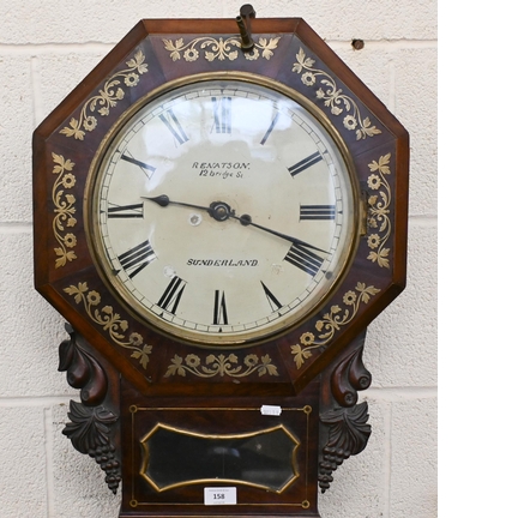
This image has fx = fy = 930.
Please estimate how far the brass rim at (144, 311) lies from the octagonal clock case at (221, 283). Give it in metres. -> about 0.10 metres
In this picture, how far from the camera is the octagonal clock case at (221, 283) in metres? -> about 1.19 metres
Give me the depth of the white clock dial. Give it in metres. -> about 1.18 metres
Estimate how far from the lens the carved wooden bracket at (90, 410) is. Give it in metres. -> about 1.21 metres
what is distance between the carved wooden bracket at (90, 410) and the spot at pixel (395, 49)
Give it in metres. -> about 0.65 metres
Checking: how far is the spot at pixel (72, 134) from my camera right now in metres? -> about 1.17 metres
From this vantage point, how far off is the spot at pixel (395, 49) in metres? -> about 1.30 metres
